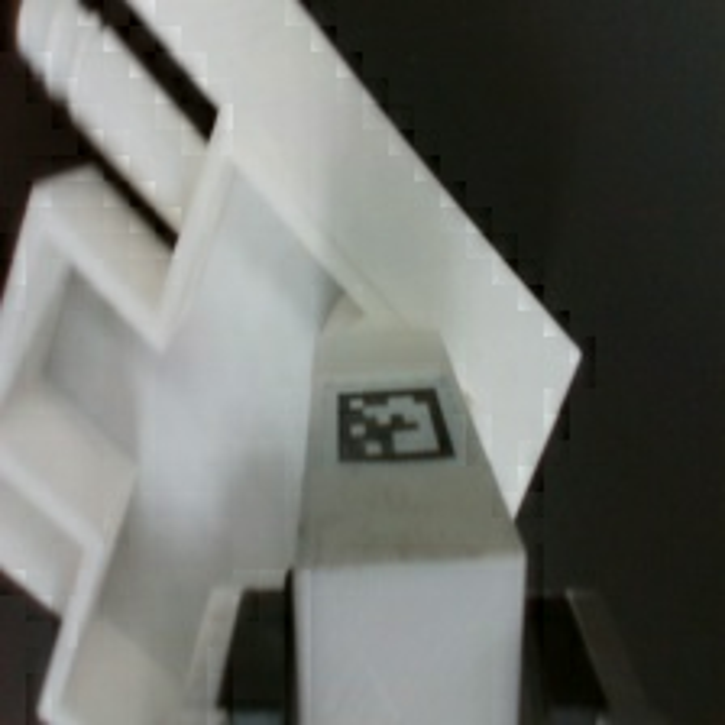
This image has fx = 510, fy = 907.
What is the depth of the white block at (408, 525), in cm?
7.0
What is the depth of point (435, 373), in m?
0.099
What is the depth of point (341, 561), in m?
0.066
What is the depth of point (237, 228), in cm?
15.1
